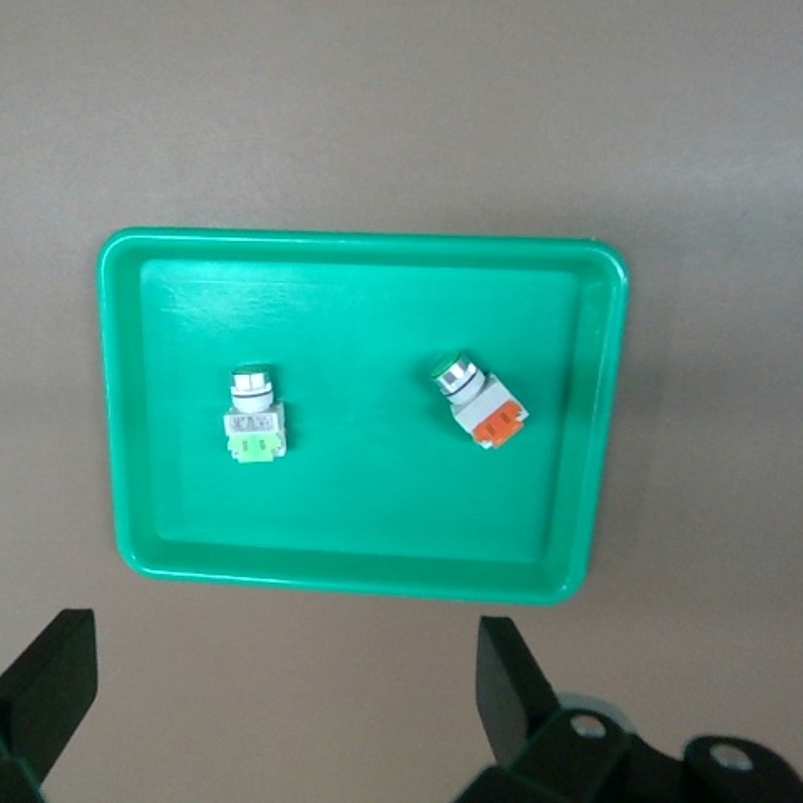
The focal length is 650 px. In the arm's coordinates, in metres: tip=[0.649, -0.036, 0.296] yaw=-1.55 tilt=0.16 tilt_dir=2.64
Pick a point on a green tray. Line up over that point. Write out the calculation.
Green tray: pixel (139, 552)
Going straight down, the gripper lands at: (347, 400)
Error right in the picture: about -0.155 m
Error up in the picture: about -0.113 m
Picture right, in the arm's axes = (cos(yaw), sin(yaw)) = (cos(-1.55), sin(-1.55)) = (0.021, -1.000)
Picture up, in the arm's axes = (-sin(yaw), cos(yaw)) = (1.000, 0.021)
Move = error right * picture right + error up * picture up = -0.155 * (0.021, -1.000) + (-0.113) * (1.000, 0.021) = (-0.116, 0.153) m
New position = tip + move = (0.649, -0.036) + (-0.116, 0.153) = (0.533, 0.117) m
Distance to move = sqrt((-0.116)^2 + 0.153^2) = 0.192 m
Lined up before moving (within 0.02 m)? 0.192 >= 0.02, so no
